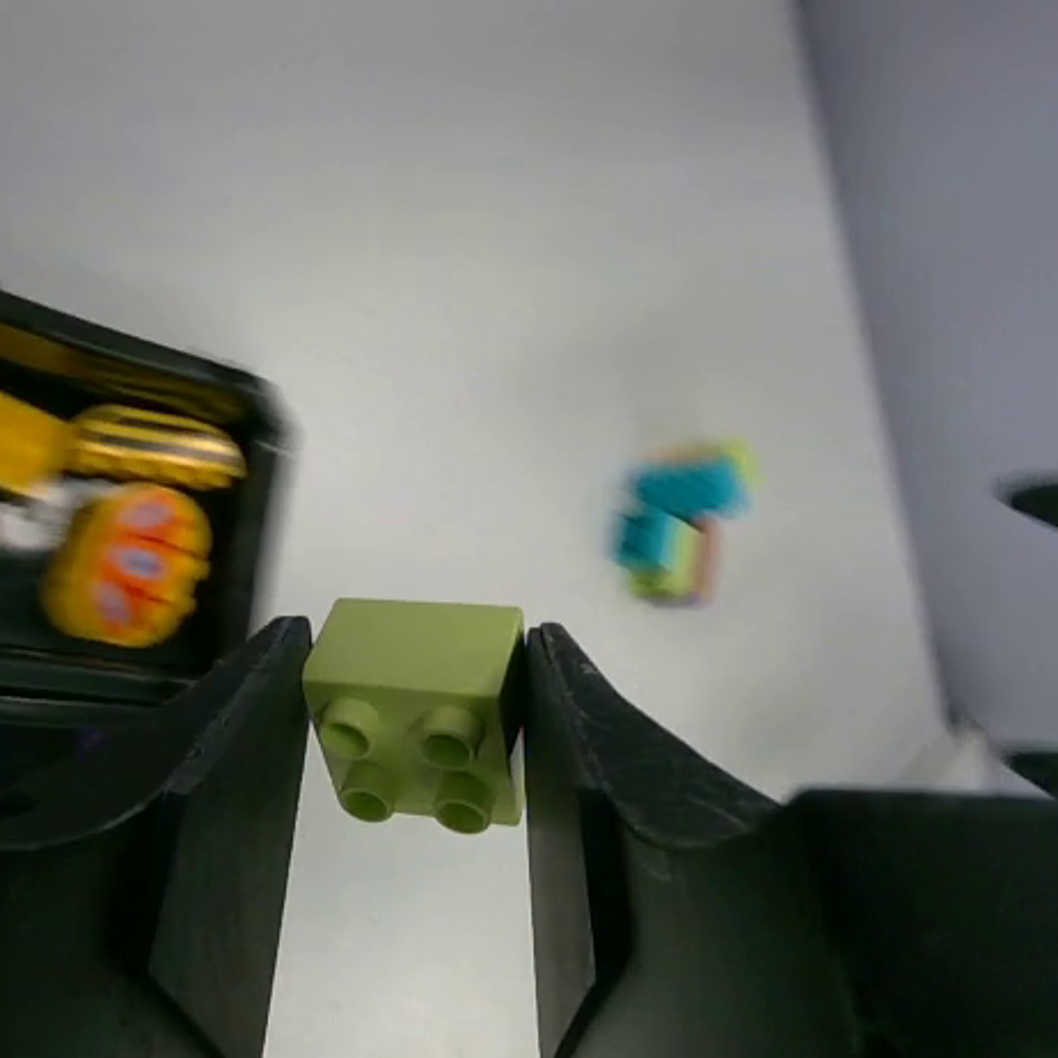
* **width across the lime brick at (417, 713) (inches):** 1
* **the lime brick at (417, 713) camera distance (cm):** 13
